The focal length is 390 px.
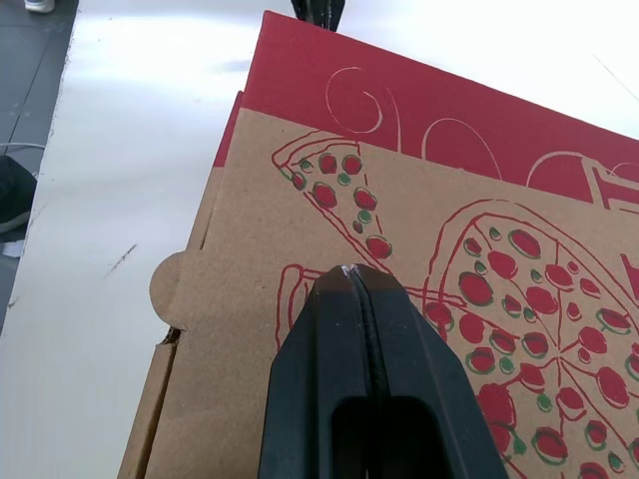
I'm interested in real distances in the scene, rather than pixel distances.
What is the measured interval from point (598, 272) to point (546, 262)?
20mm

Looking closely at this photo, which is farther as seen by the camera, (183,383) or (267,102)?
(267,102)

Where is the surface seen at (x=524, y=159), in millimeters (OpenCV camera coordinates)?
(78, -30, 147)

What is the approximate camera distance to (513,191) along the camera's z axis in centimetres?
13.8

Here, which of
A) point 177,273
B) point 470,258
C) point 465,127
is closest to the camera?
point 177,273

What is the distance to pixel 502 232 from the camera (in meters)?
0.13

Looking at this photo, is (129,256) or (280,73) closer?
(280,73)

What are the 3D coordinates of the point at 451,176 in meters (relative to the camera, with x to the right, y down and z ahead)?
(0.045, -0.022, 0.134)

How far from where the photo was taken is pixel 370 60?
14.4 cm

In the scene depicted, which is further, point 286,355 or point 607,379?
point 607,379

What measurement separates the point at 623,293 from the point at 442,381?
105 millimetres

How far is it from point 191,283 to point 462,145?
10.6 cm

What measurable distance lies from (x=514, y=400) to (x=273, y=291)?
0.07m

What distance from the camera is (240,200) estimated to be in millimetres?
109

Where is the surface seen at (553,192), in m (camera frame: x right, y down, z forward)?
(0.086, -0.017, 0.143)

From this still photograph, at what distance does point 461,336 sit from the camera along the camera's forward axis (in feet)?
0.35

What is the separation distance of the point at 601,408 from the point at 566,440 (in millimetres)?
16

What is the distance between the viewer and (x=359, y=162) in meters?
0.13

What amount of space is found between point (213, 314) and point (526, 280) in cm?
9.4

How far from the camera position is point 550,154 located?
15.2 centimetres

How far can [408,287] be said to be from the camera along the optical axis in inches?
4.31

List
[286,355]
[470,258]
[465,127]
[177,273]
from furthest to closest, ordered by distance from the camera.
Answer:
1. [465,127]
2. [470,258]
3. [177,273]
4. [286,355]

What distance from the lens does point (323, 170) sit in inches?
4.76
